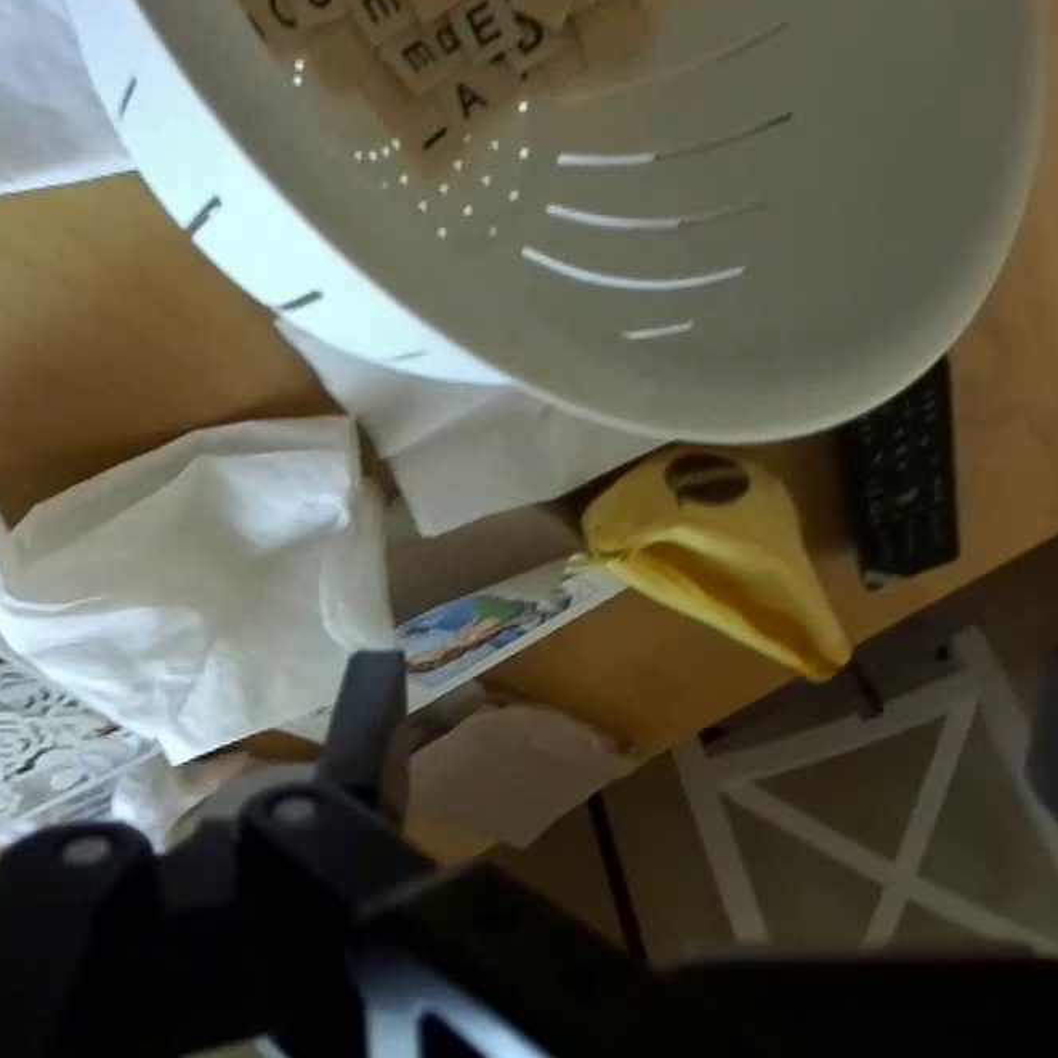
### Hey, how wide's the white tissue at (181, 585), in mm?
167mm.

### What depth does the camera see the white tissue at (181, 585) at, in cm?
53.4cm.

